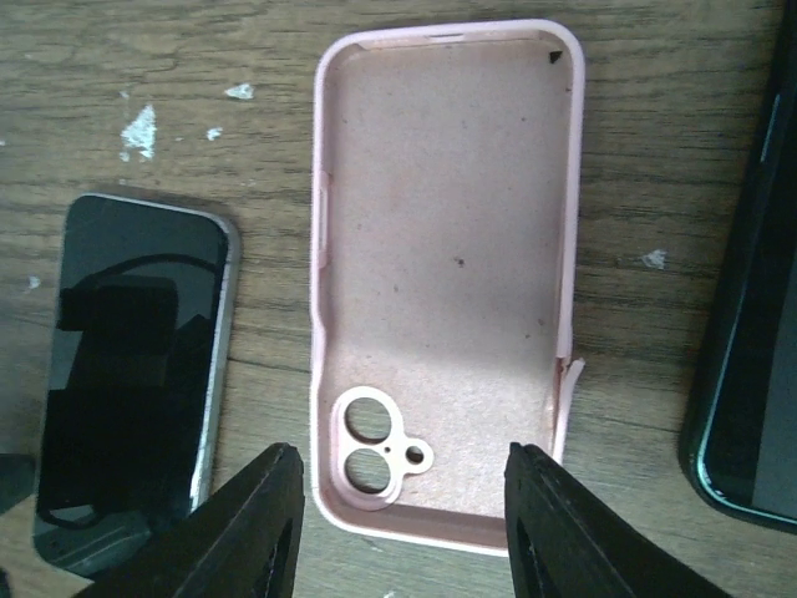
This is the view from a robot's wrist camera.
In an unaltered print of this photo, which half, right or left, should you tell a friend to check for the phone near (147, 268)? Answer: left
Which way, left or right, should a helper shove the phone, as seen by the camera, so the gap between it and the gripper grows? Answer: left
